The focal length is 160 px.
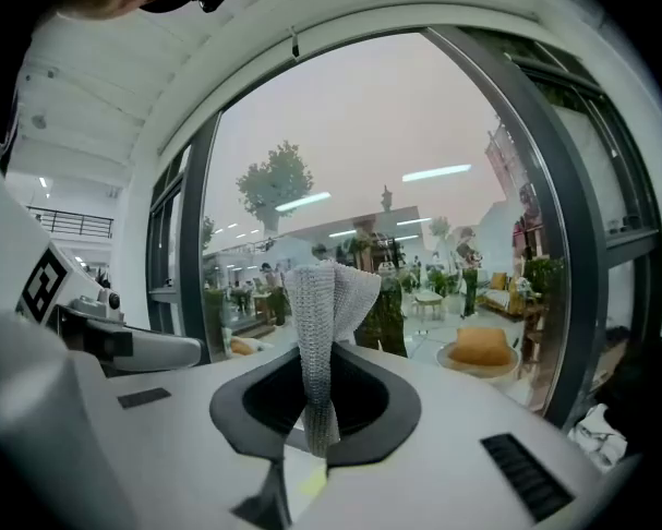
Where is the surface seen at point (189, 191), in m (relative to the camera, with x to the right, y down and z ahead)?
(-0.837, -0.431, 0.731)

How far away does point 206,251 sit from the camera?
0.83 m

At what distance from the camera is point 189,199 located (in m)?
0.73

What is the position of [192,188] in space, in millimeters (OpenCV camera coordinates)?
(-833, -459, 748)

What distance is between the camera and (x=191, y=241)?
0.75 metres

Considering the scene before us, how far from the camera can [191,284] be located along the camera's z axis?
73.6cm

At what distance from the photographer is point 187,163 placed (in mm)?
712

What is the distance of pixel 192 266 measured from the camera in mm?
750

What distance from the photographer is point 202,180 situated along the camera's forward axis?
0.80 meters

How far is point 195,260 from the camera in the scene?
77.1 centimetres
